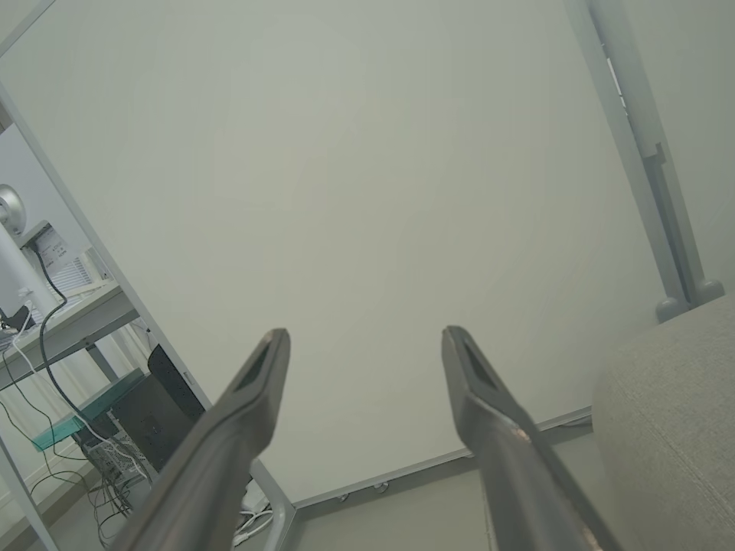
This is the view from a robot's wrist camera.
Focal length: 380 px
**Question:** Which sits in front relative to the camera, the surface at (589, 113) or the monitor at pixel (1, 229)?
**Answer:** The nearer one is the surface at (589, 113).

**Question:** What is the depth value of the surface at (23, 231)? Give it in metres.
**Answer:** Its depth is about 0.814 metres.

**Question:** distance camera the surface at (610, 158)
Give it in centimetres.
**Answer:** Roughly 65.2 centimetres.

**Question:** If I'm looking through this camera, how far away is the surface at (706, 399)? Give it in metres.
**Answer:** Somewhere near 0.322 metres.

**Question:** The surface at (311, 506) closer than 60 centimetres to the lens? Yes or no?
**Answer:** No

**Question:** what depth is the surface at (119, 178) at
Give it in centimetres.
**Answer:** That's 75.2 centimetres.

